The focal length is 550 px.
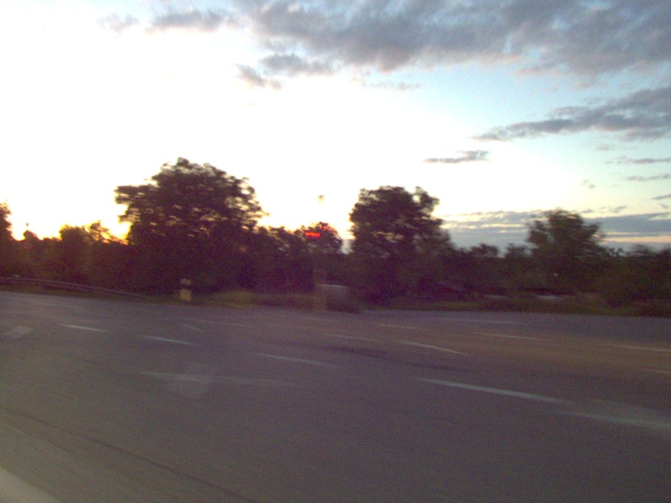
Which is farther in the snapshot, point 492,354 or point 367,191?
point 367,191

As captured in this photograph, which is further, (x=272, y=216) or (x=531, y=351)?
(x=272, y=216)

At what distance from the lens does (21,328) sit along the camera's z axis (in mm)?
11800

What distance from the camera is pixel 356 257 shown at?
200ft

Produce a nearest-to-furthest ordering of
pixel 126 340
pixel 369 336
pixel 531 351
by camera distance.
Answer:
pixel 126 340 → pixel 531 351 → pixel 369 336

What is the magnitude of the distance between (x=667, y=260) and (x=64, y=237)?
172ft

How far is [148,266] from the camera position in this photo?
29492 millimetres

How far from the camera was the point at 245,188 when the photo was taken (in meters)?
50.6

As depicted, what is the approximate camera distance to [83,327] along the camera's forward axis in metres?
12.4

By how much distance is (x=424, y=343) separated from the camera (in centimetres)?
1174

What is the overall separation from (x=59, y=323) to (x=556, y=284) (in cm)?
6089

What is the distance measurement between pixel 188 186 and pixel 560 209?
50.8 metres

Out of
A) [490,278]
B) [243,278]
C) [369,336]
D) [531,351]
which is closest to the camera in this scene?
[531,351]

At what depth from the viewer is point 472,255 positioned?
225 ft

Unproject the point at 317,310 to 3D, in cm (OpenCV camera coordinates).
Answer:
(-74, 229, 2207)

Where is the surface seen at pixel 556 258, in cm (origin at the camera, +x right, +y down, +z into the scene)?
(2493, 87, 6544)

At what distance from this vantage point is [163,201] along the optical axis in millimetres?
27697

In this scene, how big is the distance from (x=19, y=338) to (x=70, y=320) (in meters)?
4.87

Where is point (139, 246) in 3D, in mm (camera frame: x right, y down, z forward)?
(-11615, -276, 31915)

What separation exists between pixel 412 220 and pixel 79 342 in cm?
5409

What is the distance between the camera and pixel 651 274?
4079 centimetres

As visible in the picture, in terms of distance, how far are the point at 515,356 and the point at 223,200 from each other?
66.9 feet

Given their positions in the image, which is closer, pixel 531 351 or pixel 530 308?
pixel 531 351
